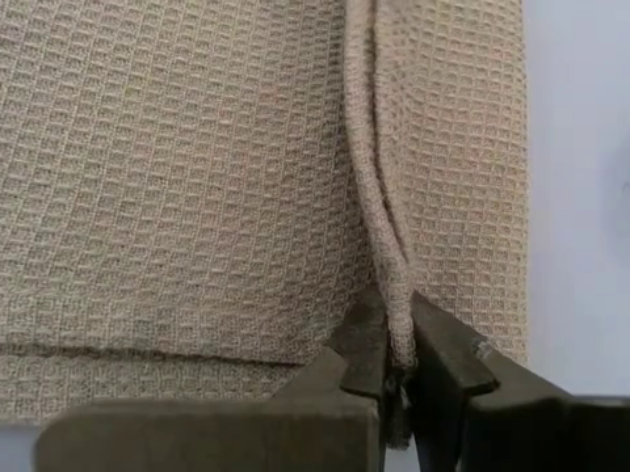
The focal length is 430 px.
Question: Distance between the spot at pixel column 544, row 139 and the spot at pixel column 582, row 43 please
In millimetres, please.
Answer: Approximately 53 mm.

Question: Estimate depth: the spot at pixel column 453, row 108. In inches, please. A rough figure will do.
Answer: 5 in or so.

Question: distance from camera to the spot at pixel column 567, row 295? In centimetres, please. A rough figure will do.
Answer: Roughly 13 cm.

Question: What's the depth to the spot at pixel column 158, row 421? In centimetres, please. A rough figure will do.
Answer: About 4 cm.

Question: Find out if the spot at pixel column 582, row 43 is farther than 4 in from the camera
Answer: Yep.

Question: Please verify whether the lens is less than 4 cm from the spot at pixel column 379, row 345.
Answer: Nope.

